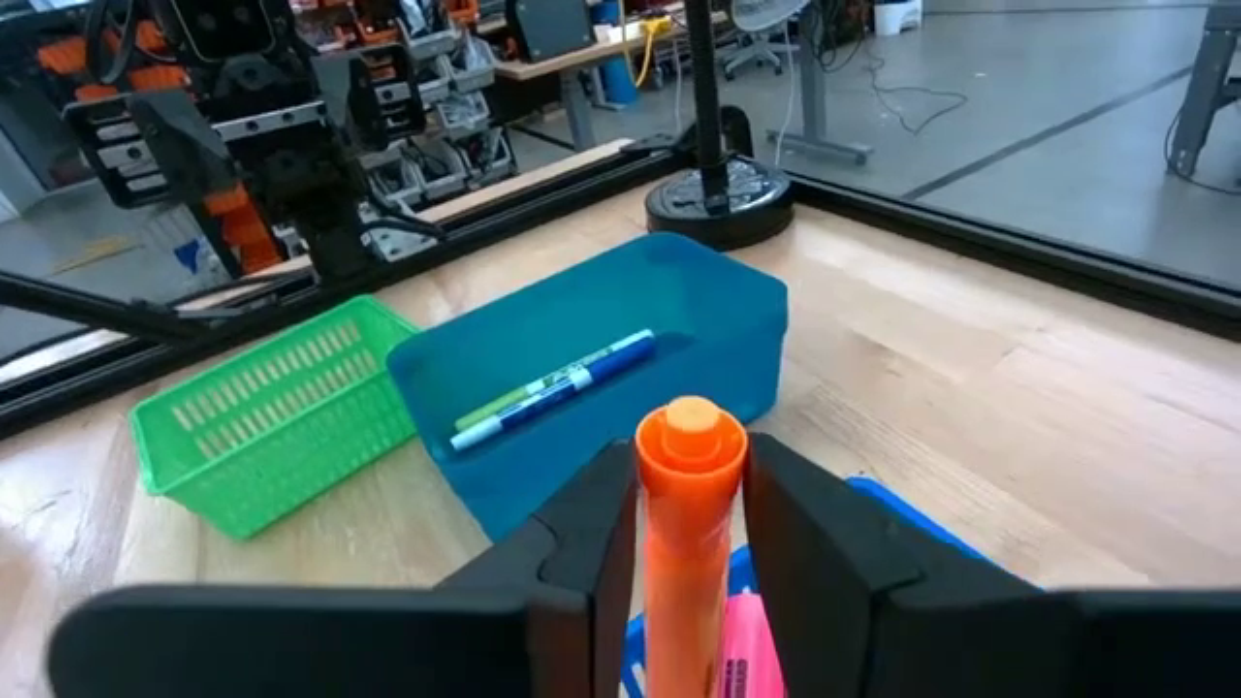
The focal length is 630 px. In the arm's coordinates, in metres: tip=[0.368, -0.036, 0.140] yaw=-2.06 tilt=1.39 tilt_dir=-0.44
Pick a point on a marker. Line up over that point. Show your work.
Marker: at (691, 508)
Going straight down, the gripper lands at: (683, 457)
Gap right in the image ≈ 0.000 m
Gap up in the image ≈ -0.006 m
Image right, in the arm's axes = (cos(yaw), sin(yaw)) = (cos(-2.06), sin(-2.06)) = (-0.470, -0.883)
Image up, in the arm's axes = (-sin(yaw), cos(yaw)) = (0.883, -0.470)
Move = gap right × image right + gap up × image up = 0.000 × (-0.470, -0.883) + (-0.006) × (0.883, -0.470) = (-0.005, 0.003) m
Goal = tip + move = (0.368, -0.036) + (-0.005, 0.003) = (0.363, -0.033) m
Length of the move = √((-0.005)² + 0.003²) = 0.006 m
Already lined up (within 0.02 m)? 0.006 < 0.02, so yes
